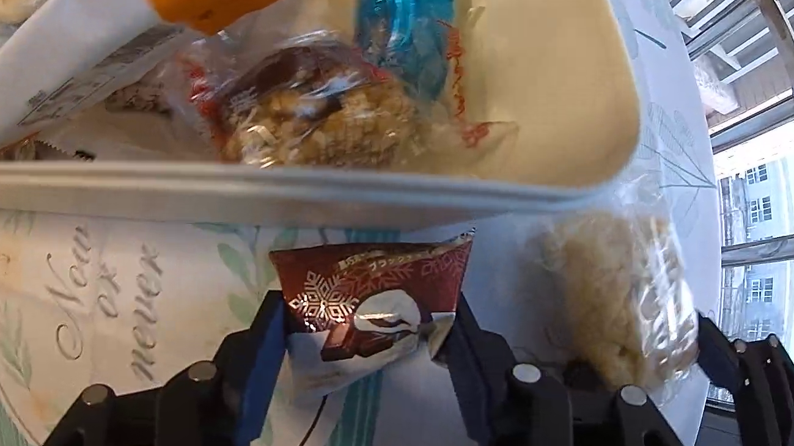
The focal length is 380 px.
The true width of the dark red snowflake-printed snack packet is 0.046 m.
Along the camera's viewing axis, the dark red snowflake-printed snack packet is 0.097 m out.
